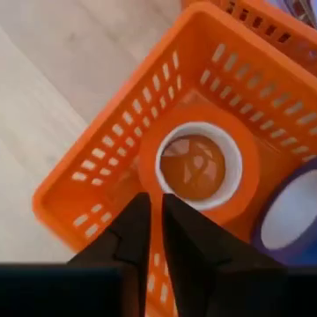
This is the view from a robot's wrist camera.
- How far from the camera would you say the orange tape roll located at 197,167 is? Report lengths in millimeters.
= 169
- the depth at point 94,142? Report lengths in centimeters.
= 11.7
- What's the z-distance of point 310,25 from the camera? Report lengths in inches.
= 5.1
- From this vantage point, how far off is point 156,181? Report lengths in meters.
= 0.144
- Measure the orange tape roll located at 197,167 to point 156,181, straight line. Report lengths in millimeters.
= 35
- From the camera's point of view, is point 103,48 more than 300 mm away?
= no
